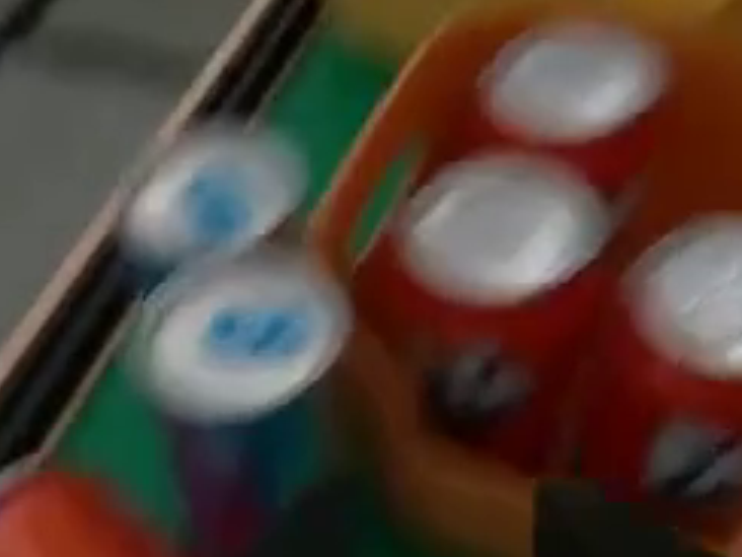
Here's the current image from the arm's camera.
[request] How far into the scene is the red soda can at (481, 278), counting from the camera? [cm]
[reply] roughly 27.6 cm
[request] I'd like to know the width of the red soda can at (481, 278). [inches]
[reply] roughly 2.7 in
